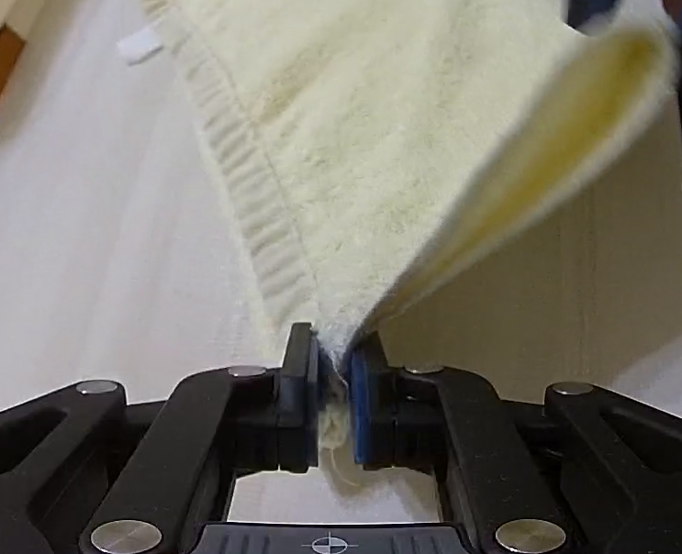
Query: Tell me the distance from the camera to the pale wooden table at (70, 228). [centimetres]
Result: I'd say 29.6cm.
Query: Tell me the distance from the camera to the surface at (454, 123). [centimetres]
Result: About 20.0cm.
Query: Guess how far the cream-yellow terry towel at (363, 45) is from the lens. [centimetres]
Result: 23.9cm.
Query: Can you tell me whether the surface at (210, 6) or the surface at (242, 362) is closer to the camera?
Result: The surface at (242, 362), I think.
